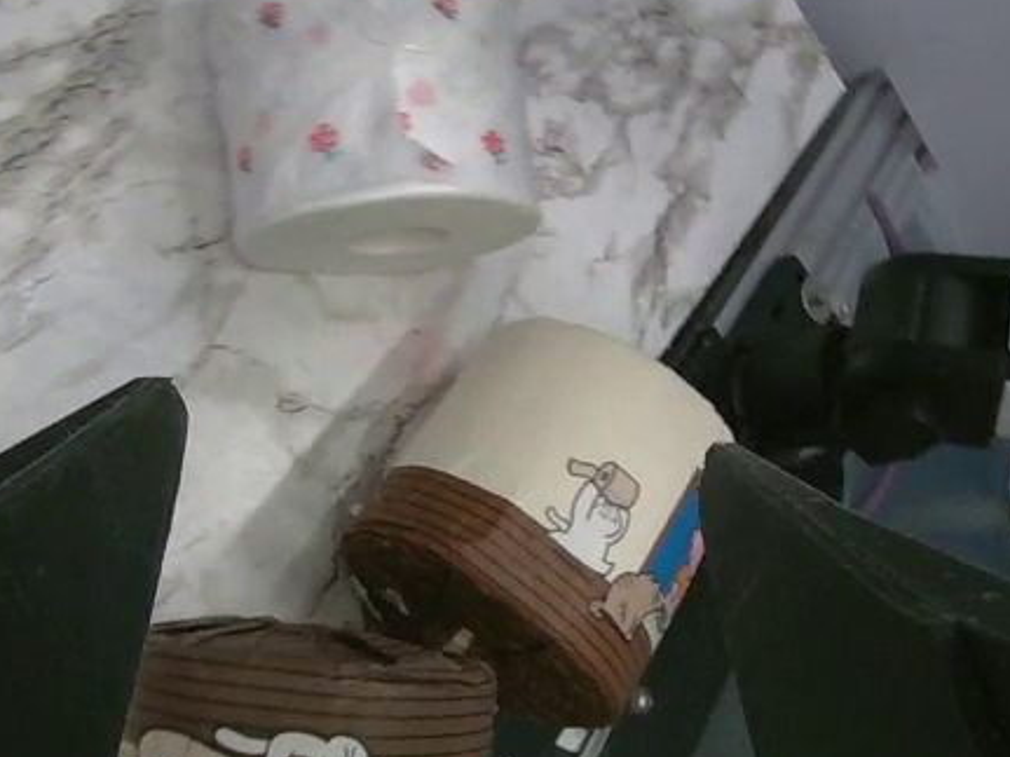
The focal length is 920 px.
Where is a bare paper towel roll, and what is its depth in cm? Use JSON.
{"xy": [371, 92], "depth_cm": 27.1}
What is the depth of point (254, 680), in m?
0.238
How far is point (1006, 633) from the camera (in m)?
0.077
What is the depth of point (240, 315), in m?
0.350
